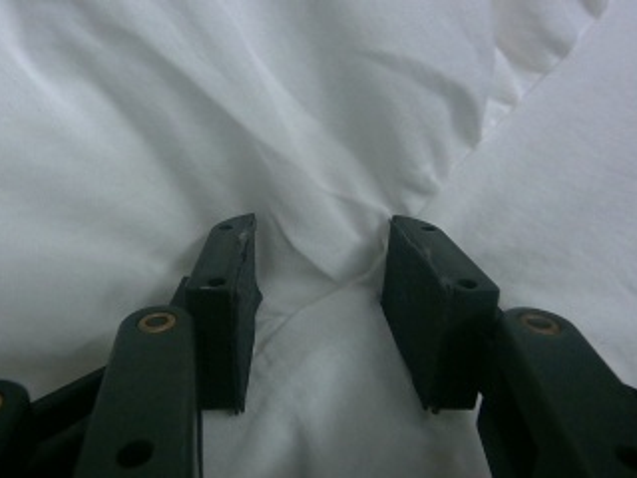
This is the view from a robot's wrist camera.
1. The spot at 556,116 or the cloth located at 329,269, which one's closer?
cloth located at 329,269
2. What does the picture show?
A dark two-fingered gripper is held open over wrinkled white fabric.
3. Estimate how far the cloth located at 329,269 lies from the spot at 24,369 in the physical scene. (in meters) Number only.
0.074
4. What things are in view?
White, creased fabric and the two dark jaws of a gripper.
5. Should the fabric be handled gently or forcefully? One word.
Gently
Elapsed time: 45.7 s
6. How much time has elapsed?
45.7 seconds
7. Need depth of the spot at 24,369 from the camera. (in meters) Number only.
0.087
